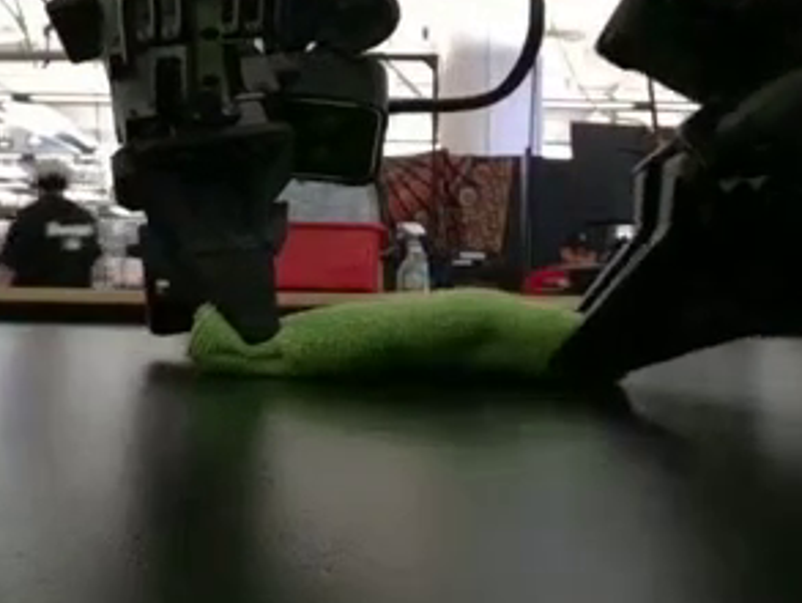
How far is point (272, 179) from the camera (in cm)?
32.9
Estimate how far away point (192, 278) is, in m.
0.316
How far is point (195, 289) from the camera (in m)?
0.314
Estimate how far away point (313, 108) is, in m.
0.365
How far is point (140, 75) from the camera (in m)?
0.355
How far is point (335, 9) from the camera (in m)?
0.410
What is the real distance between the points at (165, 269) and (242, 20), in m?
0.096
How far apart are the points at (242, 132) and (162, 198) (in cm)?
3.6
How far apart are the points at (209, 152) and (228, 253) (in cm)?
3.9
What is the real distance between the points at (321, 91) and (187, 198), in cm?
7.6
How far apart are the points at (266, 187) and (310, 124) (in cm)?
5.5
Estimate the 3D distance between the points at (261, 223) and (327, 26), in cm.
13.6
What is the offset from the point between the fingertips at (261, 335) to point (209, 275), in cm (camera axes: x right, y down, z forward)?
-1.8, -2.0, 0.3
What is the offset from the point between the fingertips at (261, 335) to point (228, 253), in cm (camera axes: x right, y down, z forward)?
-1.2, -2.7, 0.8
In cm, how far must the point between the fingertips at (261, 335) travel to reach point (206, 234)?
4.0
